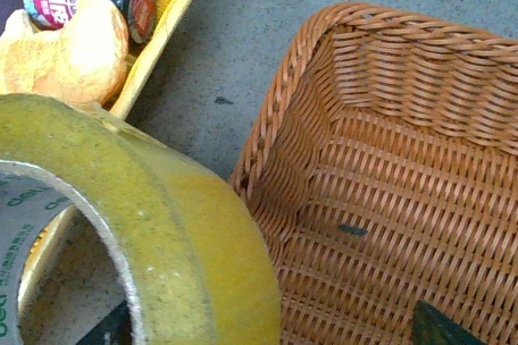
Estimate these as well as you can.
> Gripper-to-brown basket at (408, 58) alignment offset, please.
right: 3.8 inches; up: 0.6 inches
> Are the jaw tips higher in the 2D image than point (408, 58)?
no
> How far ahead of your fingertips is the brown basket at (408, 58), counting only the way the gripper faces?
7.9 inches
